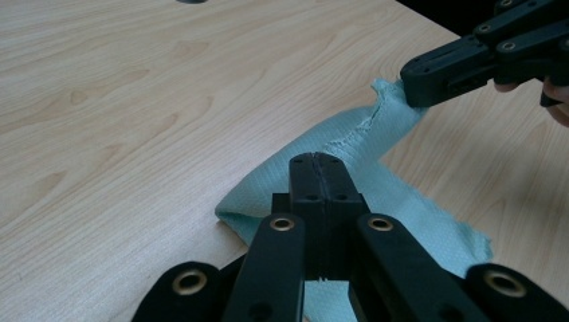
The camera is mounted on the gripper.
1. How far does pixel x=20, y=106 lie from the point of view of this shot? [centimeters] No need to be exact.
I'd estimate 21 centimetres.
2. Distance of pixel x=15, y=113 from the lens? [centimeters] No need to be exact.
The depth is 20 centimetres.
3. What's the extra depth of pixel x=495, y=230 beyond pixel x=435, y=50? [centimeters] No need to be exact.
Something like 6 centimetres.
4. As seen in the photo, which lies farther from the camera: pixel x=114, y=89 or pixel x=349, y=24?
Looks like pixel x=349, y=24.
